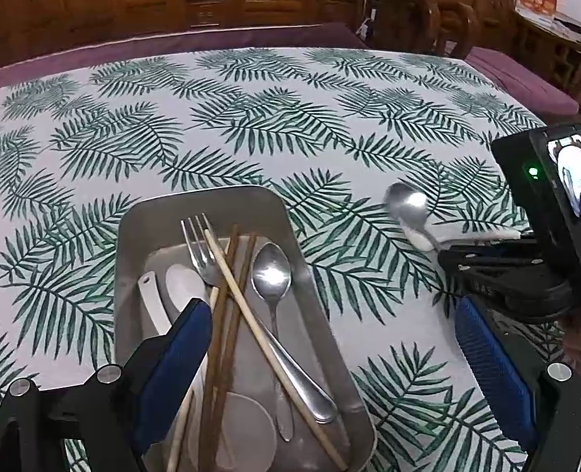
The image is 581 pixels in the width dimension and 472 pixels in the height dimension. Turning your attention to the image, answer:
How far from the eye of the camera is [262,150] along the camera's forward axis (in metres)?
0.39

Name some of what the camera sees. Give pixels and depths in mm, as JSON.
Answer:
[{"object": "metal tray", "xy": [147, 219], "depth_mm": 254}, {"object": "metal spoon", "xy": [273, 276], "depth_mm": 257}, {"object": "fork", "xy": [200, 244], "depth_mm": 272}, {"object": "held spoon", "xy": [407, 204], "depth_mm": 324}]

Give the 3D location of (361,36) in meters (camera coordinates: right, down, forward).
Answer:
(0.241, -0.712, 1.091)

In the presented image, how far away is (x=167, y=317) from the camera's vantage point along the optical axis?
0.713 feet

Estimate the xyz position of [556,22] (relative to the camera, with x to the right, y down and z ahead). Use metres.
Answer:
(1.354, -1.098, 1.175)

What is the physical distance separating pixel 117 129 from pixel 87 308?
0.869ft

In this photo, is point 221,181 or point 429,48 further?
point 429,48

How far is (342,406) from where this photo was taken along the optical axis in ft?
0.66

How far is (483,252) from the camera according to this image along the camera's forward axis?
24.8 cm

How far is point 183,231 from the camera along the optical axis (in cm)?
27.2

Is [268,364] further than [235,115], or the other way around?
[235,115]

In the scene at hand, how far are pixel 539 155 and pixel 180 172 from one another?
322 millimetres

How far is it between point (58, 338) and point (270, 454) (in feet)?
0.59

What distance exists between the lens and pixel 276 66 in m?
0.56

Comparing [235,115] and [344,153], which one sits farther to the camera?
[235,115]

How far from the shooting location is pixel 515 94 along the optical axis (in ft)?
2.84

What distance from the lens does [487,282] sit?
18.0cm

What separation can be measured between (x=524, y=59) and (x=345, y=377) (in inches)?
65.83
